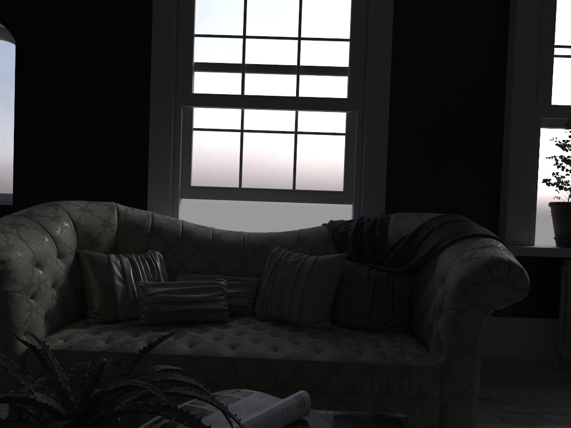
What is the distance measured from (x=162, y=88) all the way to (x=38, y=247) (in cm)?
169

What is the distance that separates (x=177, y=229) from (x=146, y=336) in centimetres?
98

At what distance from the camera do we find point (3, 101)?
4.31m

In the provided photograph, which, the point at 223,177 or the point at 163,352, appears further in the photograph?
the point at 223,177

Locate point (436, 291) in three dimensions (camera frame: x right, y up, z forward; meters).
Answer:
(0.79, -0.36, 2.59)

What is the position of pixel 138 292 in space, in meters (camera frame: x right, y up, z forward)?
(-0.84, -0.39, 2.83)

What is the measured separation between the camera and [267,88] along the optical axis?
12.6 ft

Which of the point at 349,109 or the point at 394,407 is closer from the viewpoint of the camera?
the point at 394,407

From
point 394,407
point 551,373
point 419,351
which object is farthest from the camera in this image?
point 551,373

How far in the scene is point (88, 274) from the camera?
2.89m

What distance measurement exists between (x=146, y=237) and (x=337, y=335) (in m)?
1.42

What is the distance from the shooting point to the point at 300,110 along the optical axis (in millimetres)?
3832

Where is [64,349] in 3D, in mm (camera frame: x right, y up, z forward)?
(-1060, -603, 2377)

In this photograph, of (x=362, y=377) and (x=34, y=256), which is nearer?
(x=362, y=377)

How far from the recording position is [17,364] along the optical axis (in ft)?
7.77

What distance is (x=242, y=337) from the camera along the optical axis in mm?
2577

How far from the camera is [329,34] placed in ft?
12.6

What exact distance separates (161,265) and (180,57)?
5.57 ft

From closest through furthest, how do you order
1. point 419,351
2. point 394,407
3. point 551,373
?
point 394,407, point 419,351, point 551,373

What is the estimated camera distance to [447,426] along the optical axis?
7.60ft

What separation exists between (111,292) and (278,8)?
8.14ft

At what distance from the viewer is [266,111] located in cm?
391

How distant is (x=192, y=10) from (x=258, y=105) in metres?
0.88
